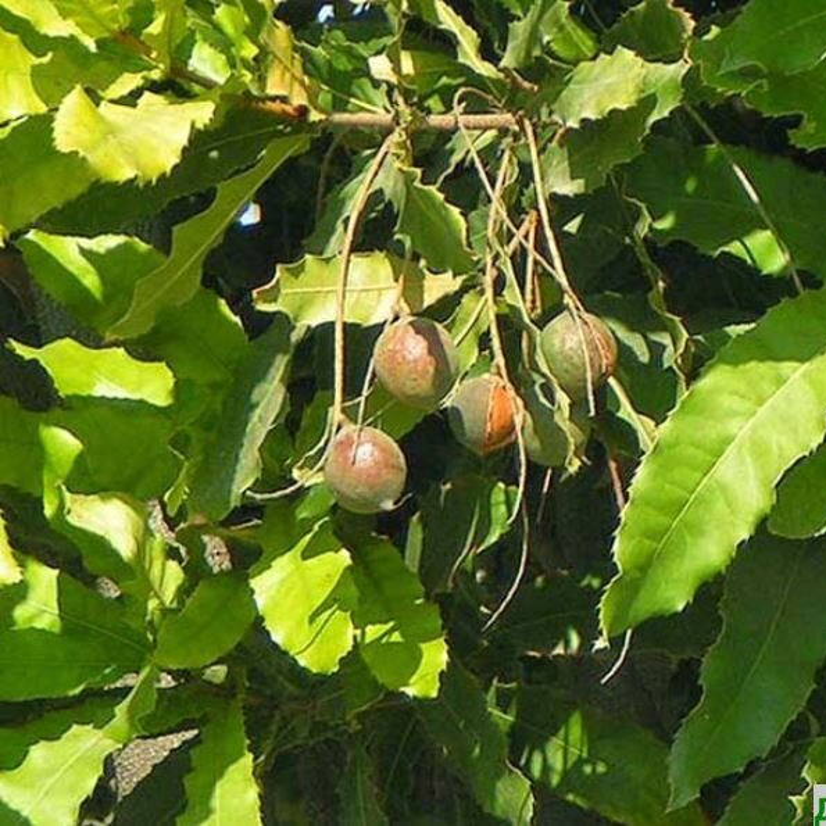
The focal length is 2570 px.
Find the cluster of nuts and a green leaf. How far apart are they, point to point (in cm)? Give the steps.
Cluster of nuts: at (467, 410), depth: about 80.0 cm
Green leaf: at (748, 436), depth: about 79.4 cm
Difference across the image: about 8.8 cm
Depth difference = 80.0 - 79.4 = 0.6 cm
Distance = sqrt(difference across the image^2 + depth difference^2) = sqrt(8.8^2 + 0.6^2) = 8.8 cm
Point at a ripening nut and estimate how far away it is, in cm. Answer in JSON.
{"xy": [417, 363], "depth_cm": 78.4}
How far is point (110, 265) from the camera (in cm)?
85.8
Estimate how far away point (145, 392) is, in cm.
86.6
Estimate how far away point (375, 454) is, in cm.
79.4
